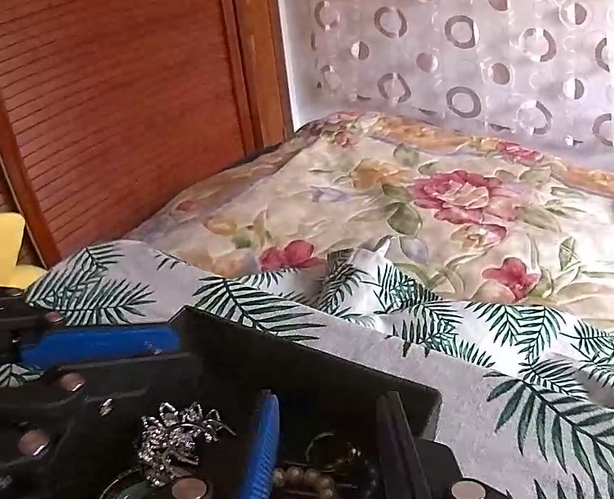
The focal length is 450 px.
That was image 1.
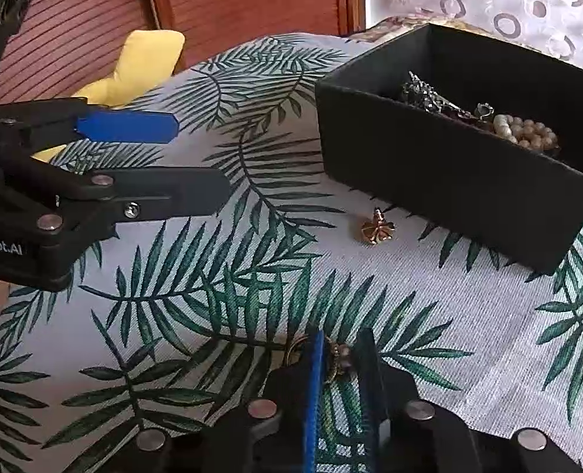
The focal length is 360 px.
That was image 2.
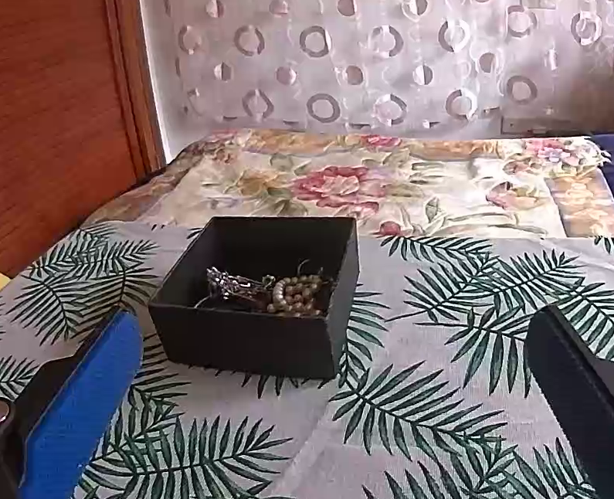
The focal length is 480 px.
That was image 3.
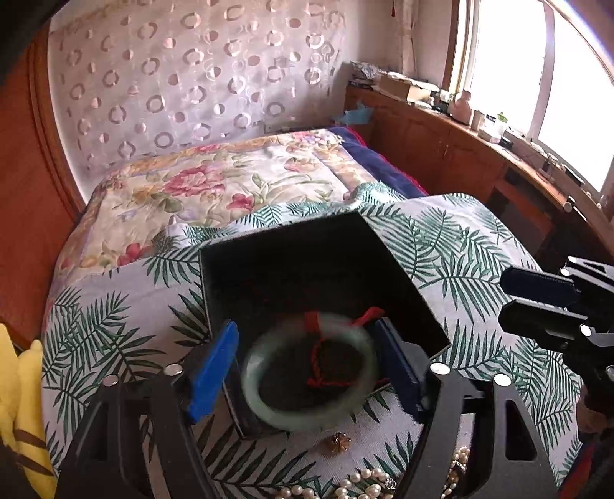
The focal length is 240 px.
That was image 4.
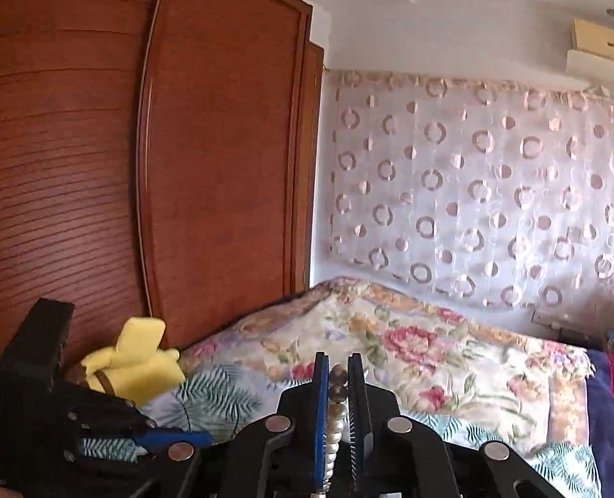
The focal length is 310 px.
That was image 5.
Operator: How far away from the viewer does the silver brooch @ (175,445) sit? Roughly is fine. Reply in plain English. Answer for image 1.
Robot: Seen from the camera, the silver brooch @ (175,445) lies at a depth of 0.17 metres.
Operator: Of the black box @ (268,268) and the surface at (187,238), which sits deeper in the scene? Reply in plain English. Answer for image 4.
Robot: Comparing how far the black box @ (268,268) and the surface at (187,238) are from the camera, the farther is the surface at (187,238).
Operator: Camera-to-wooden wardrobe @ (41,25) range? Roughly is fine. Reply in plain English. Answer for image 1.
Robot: The camera is separated from the wooden wardrobe @ (41,25) by 0.70 metres.
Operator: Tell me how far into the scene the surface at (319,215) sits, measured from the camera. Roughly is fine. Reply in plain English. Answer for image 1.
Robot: The distance between the lens and the surface at (319,215) is 0.93 metres.
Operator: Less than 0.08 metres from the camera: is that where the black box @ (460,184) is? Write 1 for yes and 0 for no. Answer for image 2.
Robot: 0
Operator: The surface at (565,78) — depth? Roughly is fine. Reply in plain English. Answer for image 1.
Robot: Judging by eye, the surface at (565,78) is 1.51 metres from the camera.
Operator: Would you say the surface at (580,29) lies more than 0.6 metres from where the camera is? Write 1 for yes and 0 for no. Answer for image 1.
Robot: 1
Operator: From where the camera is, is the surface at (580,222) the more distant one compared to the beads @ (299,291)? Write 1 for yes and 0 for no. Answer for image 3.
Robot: 1
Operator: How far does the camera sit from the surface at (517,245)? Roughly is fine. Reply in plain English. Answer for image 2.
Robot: Judging by eye, the surface at (517,245) is 0.13 metres from the camera.
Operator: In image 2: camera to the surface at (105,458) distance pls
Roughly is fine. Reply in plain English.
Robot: Judging by eye, the surface at (105,458) is 0.11 metres from the camera.
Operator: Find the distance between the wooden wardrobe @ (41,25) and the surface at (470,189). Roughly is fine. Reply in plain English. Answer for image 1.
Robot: The real-world distance between the wooden wardrobe @ (41,25) and the surface at (470,189) is approximately 1.01 metres.
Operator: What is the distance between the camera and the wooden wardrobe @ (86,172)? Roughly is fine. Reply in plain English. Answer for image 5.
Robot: The distance from the camera to the wooden wardrobe @ (86,172) is 0.70 metres.
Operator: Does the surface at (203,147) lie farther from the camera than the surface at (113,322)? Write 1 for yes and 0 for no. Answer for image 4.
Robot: 1
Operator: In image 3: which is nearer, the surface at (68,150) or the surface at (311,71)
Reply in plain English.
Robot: Depth-wise, of the surface at (68,150) and the surface at (311,71), the nearer is the surface at (68,150).
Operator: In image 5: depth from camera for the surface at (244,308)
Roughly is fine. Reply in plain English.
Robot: The surface at (244,308) has a depth from the camera of 1.30 metres.
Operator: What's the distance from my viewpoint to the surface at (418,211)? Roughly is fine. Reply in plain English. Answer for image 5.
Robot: The surface at (418,211) is at a depth of 2.00 metres.
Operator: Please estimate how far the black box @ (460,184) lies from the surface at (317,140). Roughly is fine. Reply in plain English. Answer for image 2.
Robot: From the black box @ (460,184) to the surface at (317,140) it is 0.11 metres.
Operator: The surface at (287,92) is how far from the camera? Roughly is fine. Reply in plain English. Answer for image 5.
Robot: Looking through the camera, the surface at (287,92) is about 1.24 metres away.
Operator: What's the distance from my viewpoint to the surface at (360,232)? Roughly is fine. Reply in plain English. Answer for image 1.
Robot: The scene depth at the surface at (360,232) is 0.87 metres.
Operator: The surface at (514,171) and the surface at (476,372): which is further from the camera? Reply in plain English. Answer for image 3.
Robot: Of the surface at (514,171) and the surface at (476,372), the more remote from the camera is the surface at (514,171).
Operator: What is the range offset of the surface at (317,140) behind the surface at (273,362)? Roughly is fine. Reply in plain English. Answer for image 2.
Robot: The additional distance from the camera to the surface at (317,140), beyond the surface at (273,362), is 0.09 metres.
